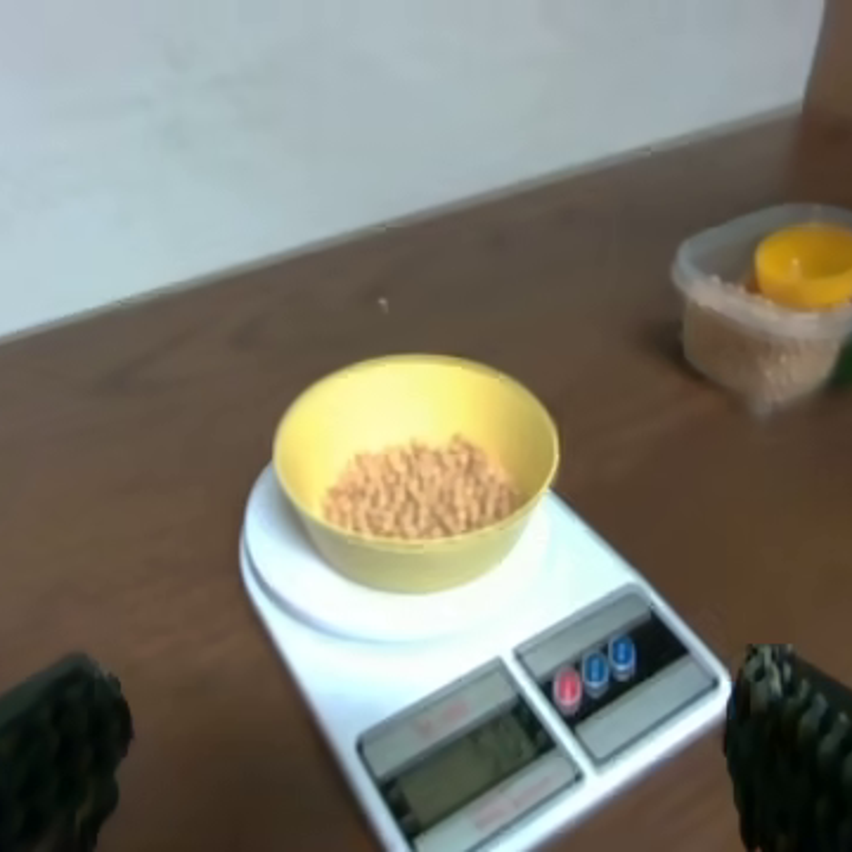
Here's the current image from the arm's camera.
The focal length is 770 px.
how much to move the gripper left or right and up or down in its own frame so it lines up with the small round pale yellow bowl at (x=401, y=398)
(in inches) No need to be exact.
It's 1 in to the left and 3 in down in the gripper's frame.
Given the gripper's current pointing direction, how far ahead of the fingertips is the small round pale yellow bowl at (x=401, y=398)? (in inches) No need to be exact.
About 11 in, forward only.
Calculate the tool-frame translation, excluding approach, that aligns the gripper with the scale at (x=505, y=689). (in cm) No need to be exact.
To line the gripper up with the scale at (x=505, y=689) in its own frame, it should move 3 cm to the right and 15 cm down.
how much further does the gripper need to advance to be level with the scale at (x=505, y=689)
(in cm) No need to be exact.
It's 16 cm.
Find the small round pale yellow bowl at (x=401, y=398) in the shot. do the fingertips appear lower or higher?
In the shot, the fingertips appear lower than the small round pale yellow bowl at (x=401, y=398).
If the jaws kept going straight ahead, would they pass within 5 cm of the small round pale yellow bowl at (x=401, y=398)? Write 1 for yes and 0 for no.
0
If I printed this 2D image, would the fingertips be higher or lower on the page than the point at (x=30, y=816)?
The fingertips are higher in the 2D image.
